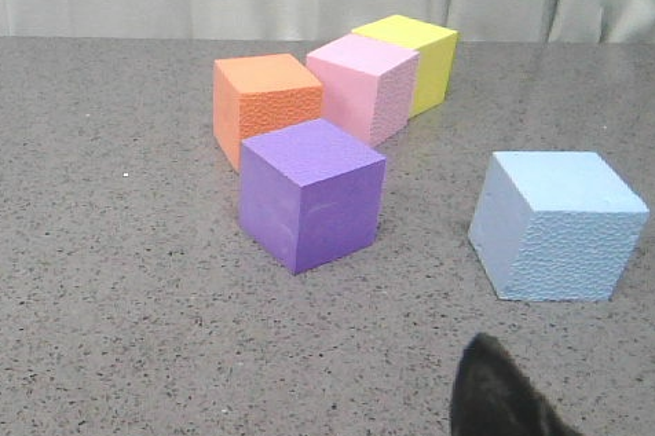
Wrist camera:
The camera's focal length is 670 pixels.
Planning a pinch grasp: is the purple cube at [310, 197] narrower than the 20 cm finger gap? yes
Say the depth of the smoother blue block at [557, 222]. 33.9 cm
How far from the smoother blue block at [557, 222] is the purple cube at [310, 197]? 12.3 cm
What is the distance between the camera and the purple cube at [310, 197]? 35.6 cm
